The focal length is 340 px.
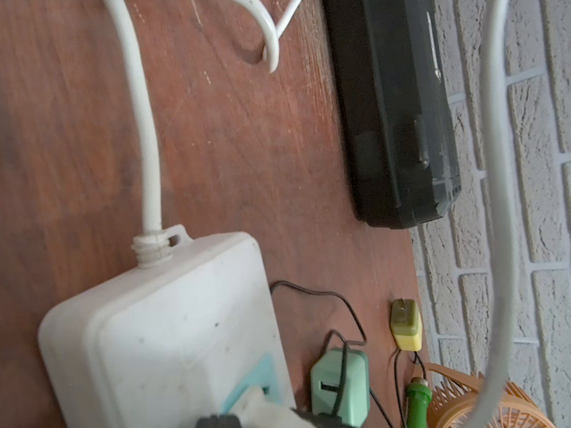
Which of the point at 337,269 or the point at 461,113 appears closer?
the point at 337,269

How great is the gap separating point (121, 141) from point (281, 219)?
0.120m

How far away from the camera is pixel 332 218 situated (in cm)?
29.7

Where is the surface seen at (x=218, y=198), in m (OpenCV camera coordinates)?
(-0.033, -0.007, 0.160)

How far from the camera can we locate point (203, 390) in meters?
0.094

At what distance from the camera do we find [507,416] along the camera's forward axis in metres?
0.461

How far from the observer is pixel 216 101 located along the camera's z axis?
0.168 m

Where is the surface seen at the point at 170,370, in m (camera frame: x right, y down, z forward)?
(-0.031, 0.039, 0.084)

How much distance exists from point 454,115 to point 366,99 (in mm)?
368

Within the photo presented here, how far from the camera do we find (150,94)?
12.8cm

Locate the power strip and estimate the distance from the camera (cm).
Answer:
(162, 333), 8.4 cm

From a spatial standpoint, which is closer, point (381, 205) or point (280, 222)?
point (280, 222)

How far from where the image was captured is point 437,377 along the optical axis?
52.0 cm

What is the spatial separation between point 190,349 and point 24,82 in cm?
8.6

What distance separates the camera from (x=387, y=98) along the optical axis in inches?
12.98

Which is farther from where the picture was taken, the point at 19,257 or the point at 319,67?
the point at 319,67

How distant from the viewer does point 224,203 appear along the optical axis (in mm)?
164

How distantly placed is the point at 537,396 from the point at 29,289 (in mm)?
806
